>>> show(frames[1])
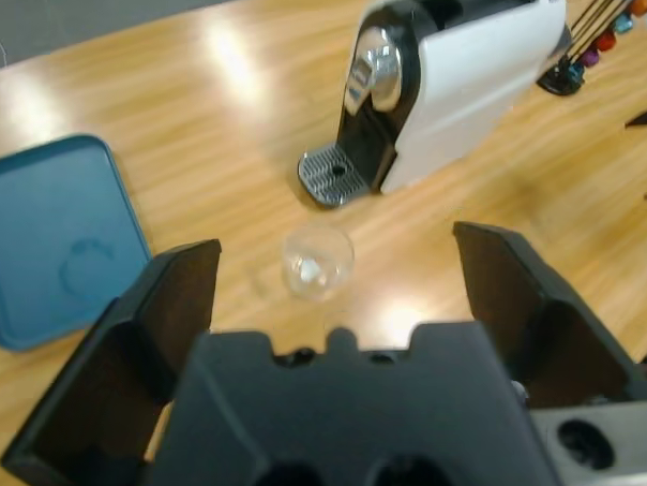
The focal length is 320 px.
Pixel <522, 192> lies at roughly 48.0 cm from the camera.
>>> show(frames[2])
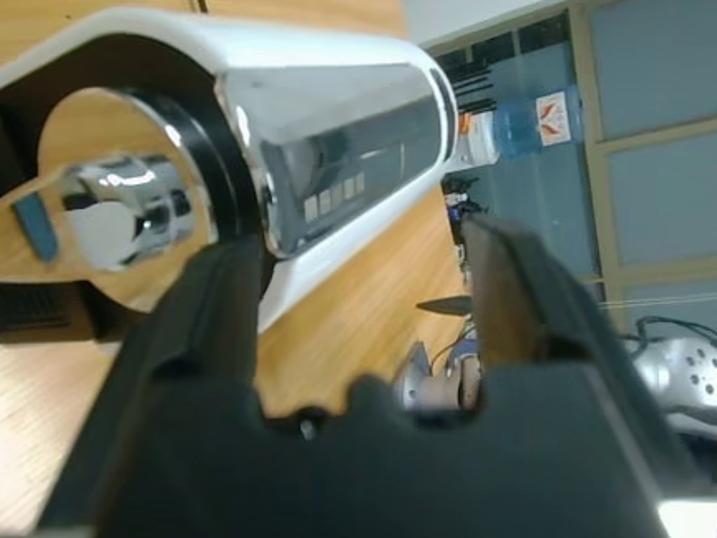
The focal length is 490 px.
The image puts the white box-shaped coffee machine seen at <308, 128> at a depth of 13.9 cm.
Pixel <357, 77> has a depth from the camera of 17.7 cm.
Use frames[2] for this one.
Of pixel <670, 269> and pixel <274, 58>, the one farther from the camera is pixel <670, 269>.
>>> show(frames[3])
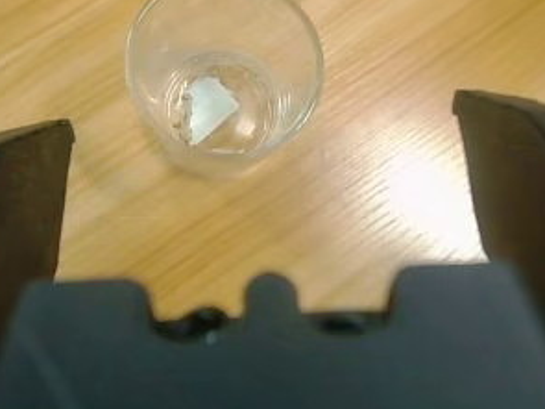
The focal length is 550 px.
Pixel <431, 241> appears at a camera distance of 28.6 cm.
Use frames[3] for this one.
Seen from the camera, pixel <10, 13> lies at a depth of 26.3 cm.
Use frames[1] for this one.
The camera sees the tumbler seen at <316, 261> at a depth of 39.8 cm.
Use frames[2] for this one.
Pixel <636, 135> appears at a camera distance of 205.8 cm.
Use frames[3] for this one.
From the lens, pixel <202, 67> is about 27.4 cm away.
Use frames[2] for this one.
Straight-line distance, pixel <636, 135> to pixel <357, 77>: 225.5 cm.
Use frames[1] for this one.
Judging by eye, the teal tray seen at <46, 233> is 36.9 cm from the camera.
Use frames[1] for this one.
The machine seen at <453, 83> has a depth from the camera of 28.5 cm.
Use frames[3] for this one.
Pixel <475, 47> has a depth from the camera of 29.6 cm.
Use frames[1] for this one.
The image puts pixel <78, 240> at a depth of 37.1 cm.
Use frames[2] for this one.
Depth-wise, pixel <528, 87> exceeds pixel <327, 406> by 164.8 cm.
